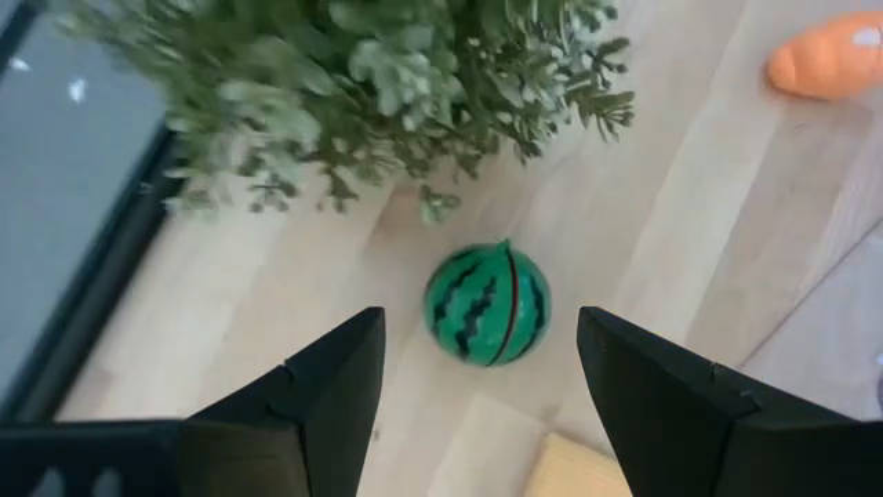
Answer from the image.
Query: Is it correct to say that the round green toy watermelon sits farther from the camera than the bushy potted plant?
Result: Yes.
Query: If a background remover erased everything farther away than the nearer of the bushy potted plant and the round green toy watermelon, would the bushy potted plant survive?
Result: Yes.
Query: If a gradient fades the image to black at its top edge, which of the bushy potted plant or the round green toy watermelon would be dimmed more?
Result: The bushy potted plant.
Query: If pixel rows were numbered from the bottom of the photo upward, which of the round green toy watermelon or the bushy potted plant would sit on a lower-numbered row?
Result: The round green toy watermelon.
